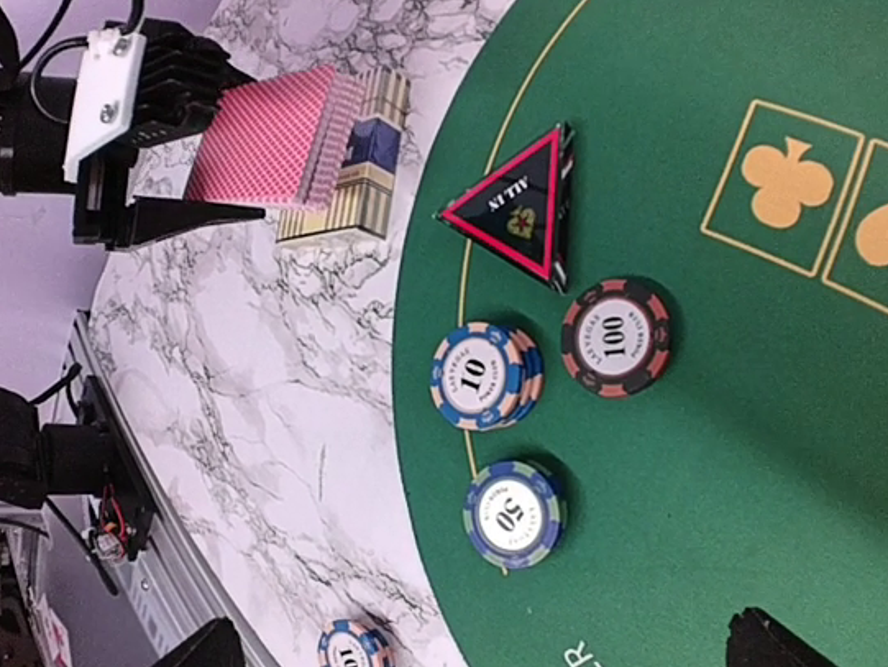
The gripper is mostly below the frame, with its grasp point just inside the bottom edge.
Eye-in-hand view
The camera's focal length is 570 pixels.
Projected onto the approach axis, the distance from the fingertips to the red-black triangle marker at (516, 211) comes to 154 millimeters.
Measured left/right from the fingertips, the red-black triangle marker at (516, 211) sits 12 millimeters to the right.
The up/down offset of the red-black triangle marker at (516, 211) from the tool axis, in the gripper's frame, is 50 millimeters up.
